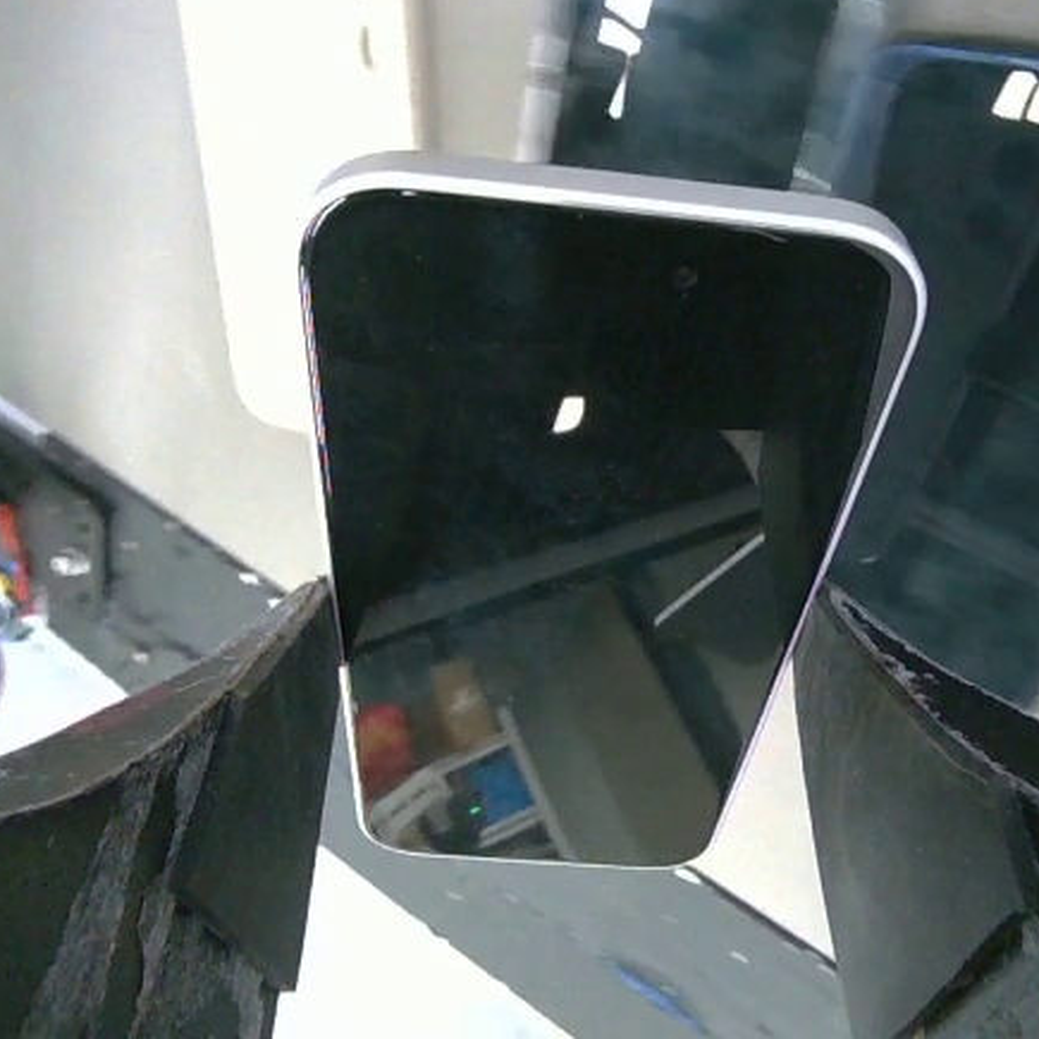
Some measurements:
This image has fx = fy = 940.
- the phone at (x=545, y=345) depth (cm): 11
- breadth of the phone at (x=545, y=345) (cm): 7
